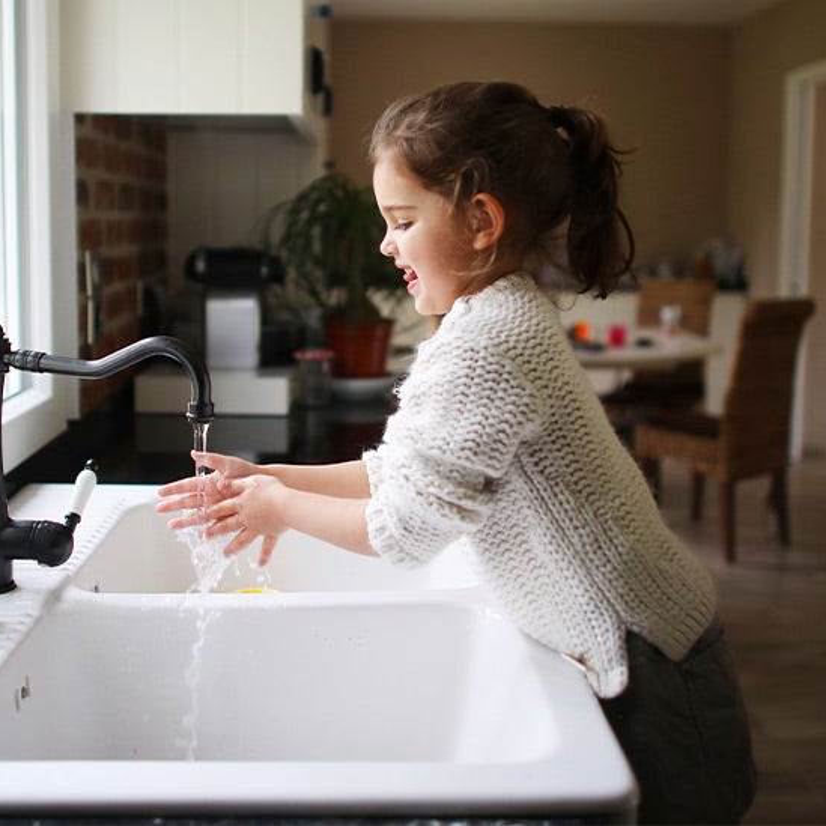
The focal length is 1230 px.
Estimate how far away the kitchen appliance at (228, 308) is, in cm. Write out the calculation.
Opposite edges: (234, 247), (234, 370)
Actual size ≈ 27.1 cm
Size in the image = 370 - 247 = 123 px
Distance = focal length × actual size / size in the image = 1230 × 27.1 / 123 = 271.0 cm
